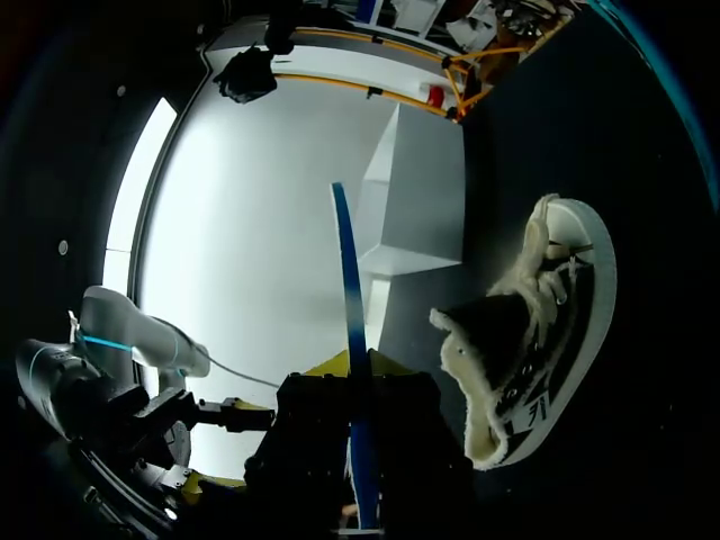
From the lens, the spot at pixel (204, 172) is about 1.43 m away.
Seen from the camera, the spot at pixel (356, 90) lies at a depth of 1.63 m.
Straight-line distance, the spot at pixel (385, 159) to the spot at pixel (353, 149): 1.19 m.
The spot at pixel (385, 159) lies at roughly 0.58 m from the camera.
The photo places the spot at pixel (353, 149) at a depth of 1.61 m.
